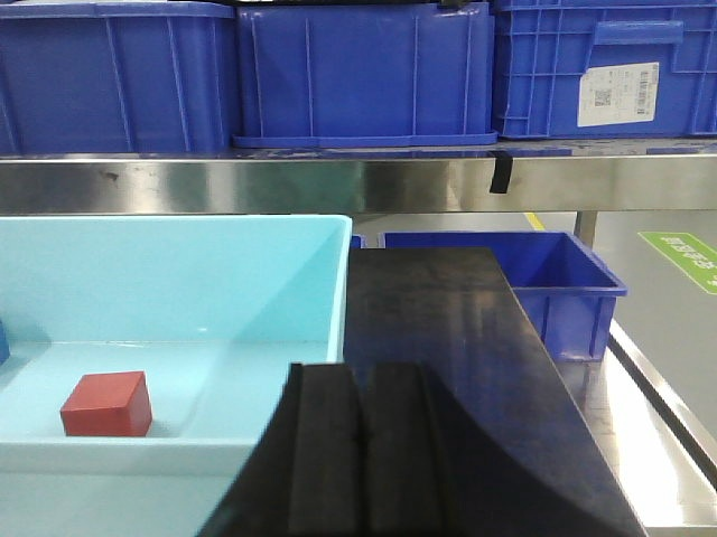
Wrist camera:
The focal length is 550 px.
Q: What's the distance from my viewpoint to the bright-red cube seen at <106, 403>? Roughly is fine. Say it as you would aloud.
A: Thirty centimetres.
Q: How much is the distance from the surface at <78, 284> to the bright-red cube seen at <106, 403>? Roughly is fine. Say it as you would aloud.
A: Fifteen centimetres.
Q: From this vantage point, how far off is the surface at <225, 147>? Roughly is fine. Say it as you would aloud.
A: Seventy-one centimetres.
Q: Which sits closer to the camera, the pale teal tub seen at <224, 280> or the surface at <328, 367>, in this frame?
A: The surface at <328, 367>.
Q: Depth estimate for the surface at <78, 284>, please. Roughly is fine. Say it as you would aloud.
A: Forty-two centimetres.
